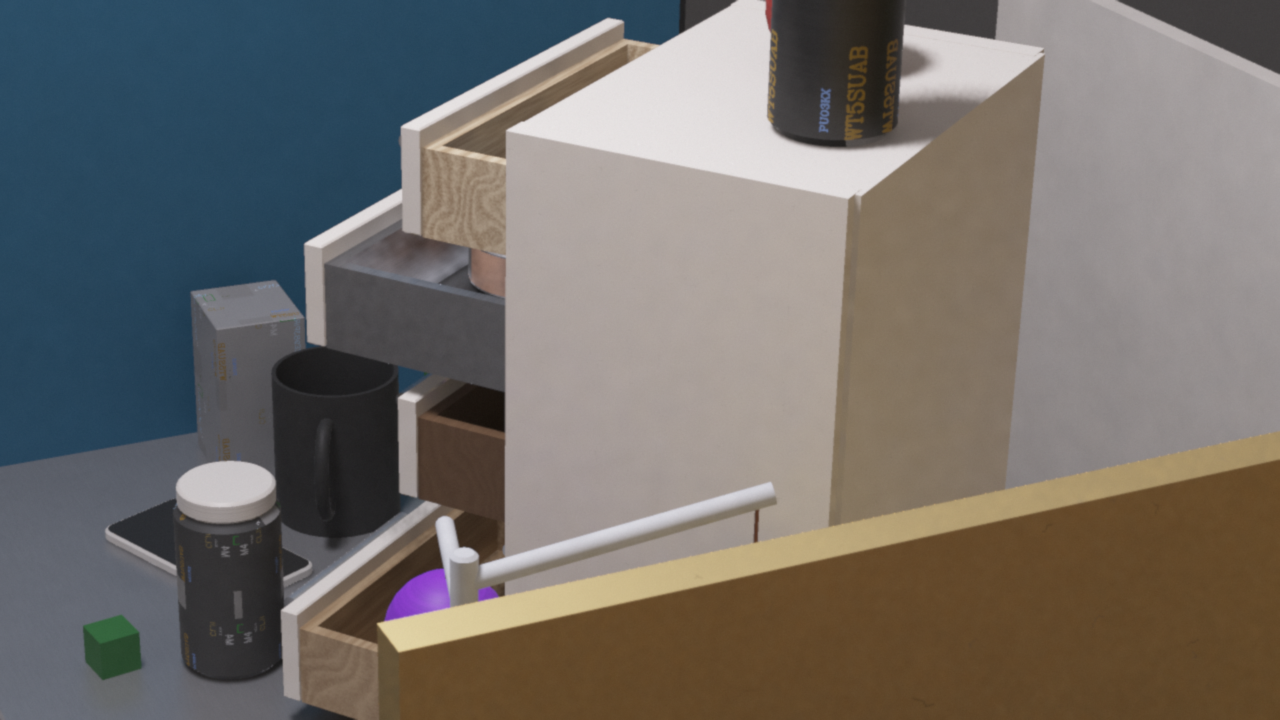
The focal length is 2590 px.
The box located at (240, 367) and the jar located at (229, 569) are 0.29 m apart.
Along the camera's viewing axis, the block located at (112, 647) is 1.68 m out.
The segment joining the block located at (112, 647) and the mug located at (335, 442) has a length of 0.24 m.
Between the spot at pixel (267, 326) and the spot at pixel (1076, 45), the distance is 0.71 m.
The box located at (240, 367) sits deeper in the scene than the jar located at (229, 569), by 0.25 m.
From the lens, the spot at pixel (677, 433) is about 1.39 m away.
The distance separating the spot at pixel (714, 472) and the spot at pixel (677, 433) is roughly 0.03 m.
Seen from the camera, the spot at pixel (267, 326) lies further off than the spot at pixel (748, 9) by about 0.31 m.
